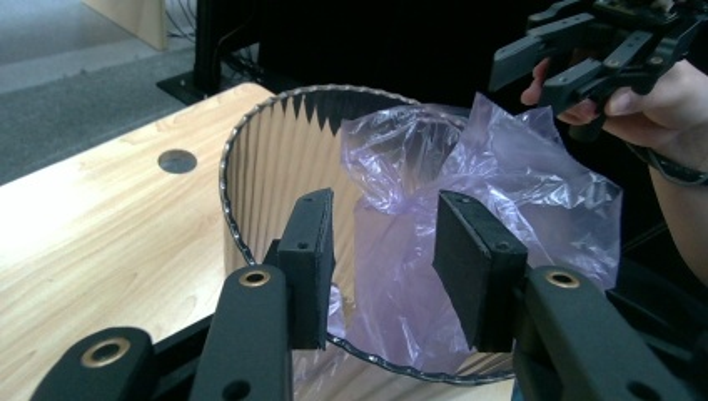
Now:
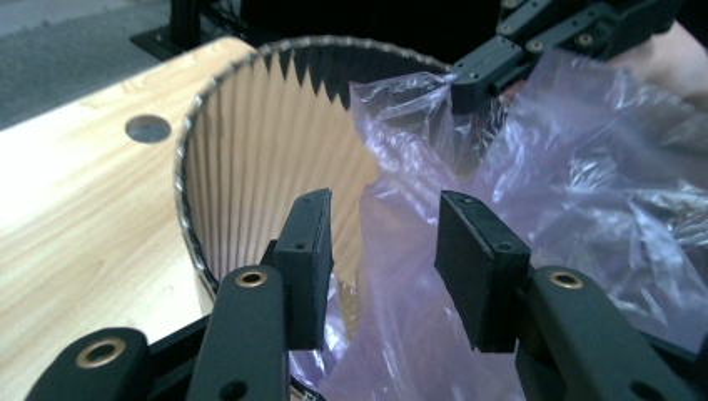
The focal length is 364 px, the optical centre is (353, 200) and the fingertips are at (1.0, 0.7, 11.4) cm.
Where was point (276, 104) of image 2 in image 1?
[289, 140]
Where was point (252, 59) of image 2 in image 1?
[273, 101]
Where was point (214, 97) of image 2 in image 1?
[244, 131]
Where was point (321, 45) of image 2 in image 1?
[325, 90]
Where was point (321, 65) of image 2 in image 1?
[325, 107]
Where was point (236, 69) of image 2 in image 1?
[260, 109]
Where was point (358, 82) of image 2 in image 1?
[348, 119]
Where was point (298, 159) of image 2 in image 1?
[305, 188]
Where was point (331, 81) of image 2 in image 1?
[333, 119]
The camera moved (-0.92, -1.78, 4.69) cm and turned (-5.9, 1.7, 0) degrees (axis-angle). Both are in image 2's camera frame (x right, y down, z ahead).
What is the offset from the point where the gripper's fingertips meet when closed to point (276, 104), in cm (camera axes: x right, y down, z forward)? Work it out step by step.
Same point in image 1: (289, 140)
Lens distortion: small
Corrected for the turn = (289, 140) rotated by (5.9, -1.7, 0) degrees = (276, 100)
Parallax in y = 100 − 104 = -4 px, too small to triangulate
Estimated depth ≈ 19.3 cm
Right of the camera = (x − centre x) × depth ÷ focal length = (276 − 353) × 19.3 ÷ 364 = -4.1 cm
Down from the camera = (y − centre y) × depth ÷ focal length = (104 − 200) × 19.3 ÷ 364 = -5.1 cm
From the fingertips = (right, down, depth) − fingertips = (-4.1, -5.1, 19.3) − (1.0, 0.7, 11.4) = (-5.1, -5.8, 7.9) cm
Between the fingers? no
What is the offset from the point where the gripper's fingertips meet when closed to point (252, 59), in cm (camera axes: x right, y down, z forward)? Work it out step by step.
Same point in image 1: (273, 101)
Lens distortion: small
Corrected for the turn = (273, 101) rotated by (5.9, -1.7, 0) degrees = (259, 59)
Parallax in x = 259 − 252 = 7 px, too small to triangulate
Estimated depth ≈ 16.5 cm
Right of the camera = (x − centre x) × depth ÷ focal length = (252 − 353) × 16.5 ÷ 364 = -4.6 cm
Down from the camera = (y − centre y) × depth ÷ focal length = (59 − 200) × 16.5 ÷ 364 = -6.4 cm
From the fingertips = (right, down, depth) − fingertips = (-4.6, -6.4, 16.5) − (1.0, 0.7, 11.4) = (-5.6, -7.1, 5.1) cm
Between the fingers? no
